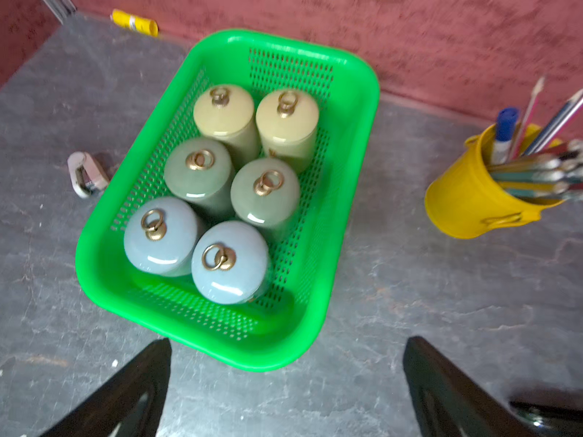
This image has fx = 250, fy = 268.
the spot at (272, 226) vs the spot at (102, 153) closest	The spot at (272, 226)
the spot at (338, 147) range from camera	0.390 m
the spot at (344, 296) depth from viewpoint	0.327 m
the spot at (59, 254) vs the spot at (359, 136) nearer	The spot at (359, 136)
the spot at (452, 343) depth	0.311 m
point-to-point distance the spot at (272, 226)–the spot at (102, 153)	0.347 m
